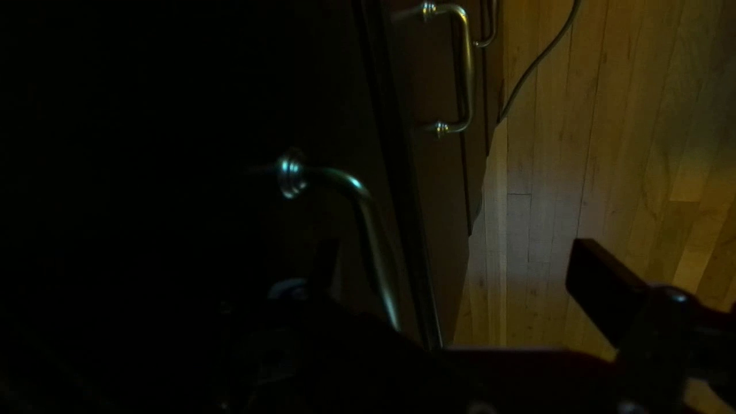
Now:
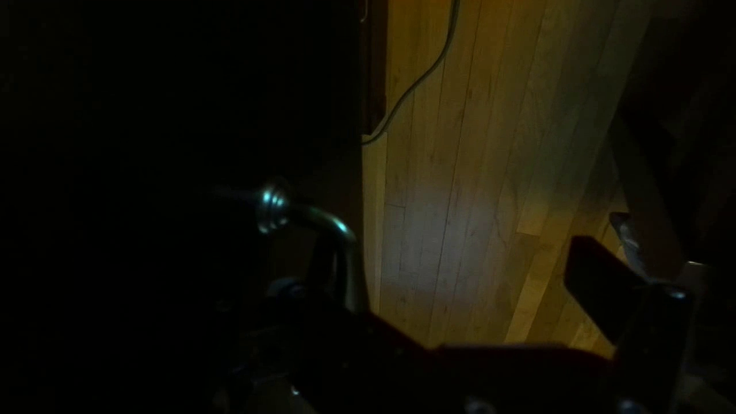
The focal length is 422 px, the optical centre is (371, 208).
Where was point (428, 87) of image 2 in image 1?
[553, 59]
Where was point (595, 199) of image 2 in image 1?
out of view
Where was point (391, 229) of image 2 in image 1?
[516, 219]
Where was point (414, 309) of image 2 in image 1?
[546, 300]
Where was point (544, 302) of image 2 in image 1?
[708, 275]
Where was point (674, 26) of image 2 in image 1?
out of view
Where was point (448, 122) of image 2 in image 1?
[579, 93]
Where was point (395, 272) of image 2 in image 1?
[522, 265]
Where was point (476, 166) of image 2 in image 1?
[616, 136]
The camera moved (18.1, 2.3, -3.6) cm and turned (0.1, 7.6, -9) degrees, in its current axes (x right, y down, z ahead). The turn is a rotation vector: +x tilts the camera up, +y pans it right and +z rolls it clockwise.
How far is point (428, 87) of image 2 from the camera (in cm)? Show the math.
Same point in image 1: (553, 59)
Lens distortion: small
Corrected for the turn = (553, 59) rotated by (-0.1, -7.6, 9) degrees = (510, 92)
Shift in x = 510 - 428 = 82 px
Pixels from centre = 510 - 371 = 139 px
Depth = (focal length × move right - pixels from centre × move ahead) / shift = (422 × 18.1 - 139 × (-3.6)) / 82 = (7638.2 - (-500.4)) / 82 = 8138.6 / 82 = 99.3 cm
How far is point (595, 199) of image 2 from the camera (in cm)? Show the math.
Same point in image 1: out of view, so can't triangulate
Depth ≈ 102.3 cm
